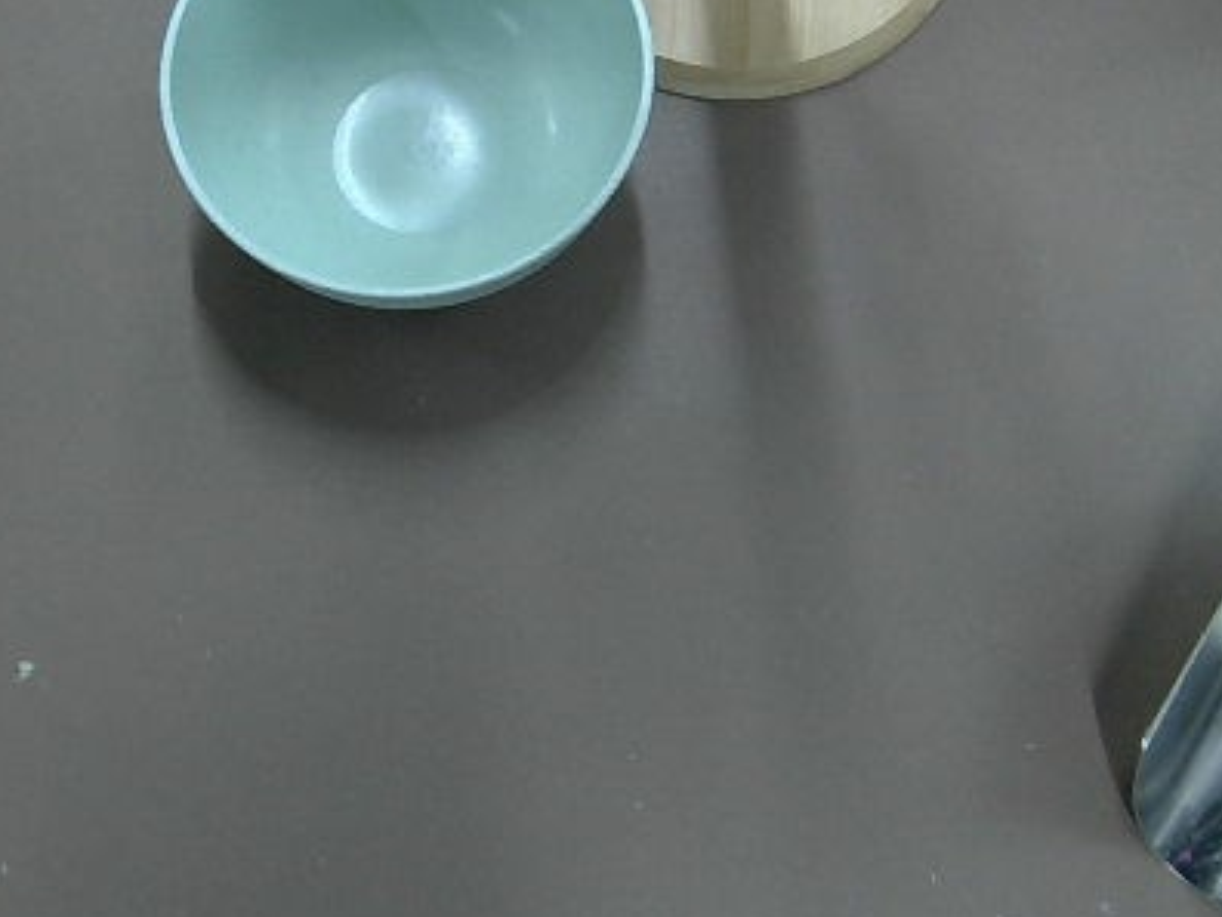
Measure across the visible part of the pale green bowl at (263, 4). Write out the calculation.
Actual size: about 13.3 cm
Edge pixels: (162, 81), (652, 81)
Size in pixels = 652 - 162 = 490 px
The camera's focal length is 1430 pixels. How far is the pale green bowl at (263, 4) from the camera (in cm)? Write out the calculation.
Distance = focal length * actual size / size in pixels = 1430 * 13.3 / 490 = 38.8 cm
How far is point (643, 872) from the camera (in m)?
0.38
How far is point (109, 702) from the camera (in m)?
0.40
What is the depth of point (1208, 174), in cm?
42.4
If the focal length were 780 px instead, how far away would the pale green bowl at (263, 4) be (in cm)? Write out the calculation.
Distance = focal length * actual size / size in pixels = 780 * 13.3 / 490 = 21.2 cm
